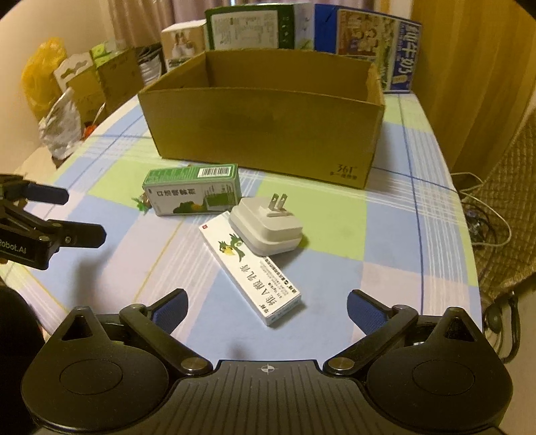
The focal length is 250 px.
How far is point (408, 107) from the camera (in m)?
0.493
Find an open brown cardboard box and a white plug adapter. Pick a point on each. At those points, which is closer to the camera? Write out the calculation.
Open brown cardboard box: at (265, 130), depth: about 29.6 cm
White plug adapter: at (266, 225), depth: about 22.9 cm
Comparison: 22.9 < 29.6
Closer to the camera: white plug adapter
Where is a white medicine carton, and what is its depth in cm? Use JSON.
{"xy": [252, 267], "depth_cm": 23.1}
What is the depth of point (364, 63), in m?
0.343
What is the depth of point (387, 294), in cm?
23.6
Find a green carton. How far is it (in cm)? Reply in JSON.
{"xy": [193, 194], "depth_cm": 28.4}
